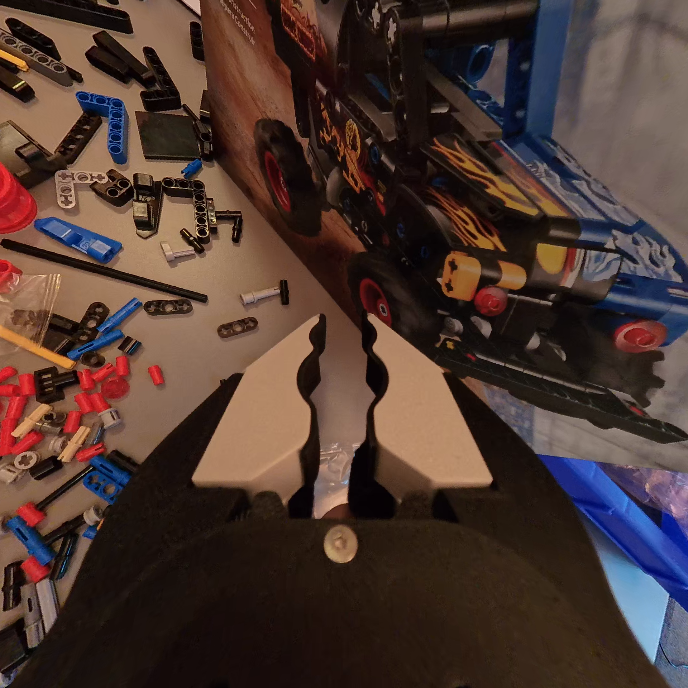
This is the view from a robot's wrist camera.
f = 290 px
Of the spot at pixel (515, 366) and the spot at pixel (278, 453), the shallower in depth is the spot at pixel (278, 453).
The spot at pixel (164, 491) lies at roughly 61 millimeters from the camera.
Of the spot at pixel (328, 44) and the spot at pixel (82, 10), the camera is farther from the spot at pixel (82, 10).
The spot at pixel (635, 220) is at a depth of 69 millimeters.
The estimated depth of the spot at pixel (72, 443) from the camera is 132 millimeters.
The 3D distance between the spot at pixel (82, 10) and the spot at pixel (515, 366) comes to 323 millimeters.
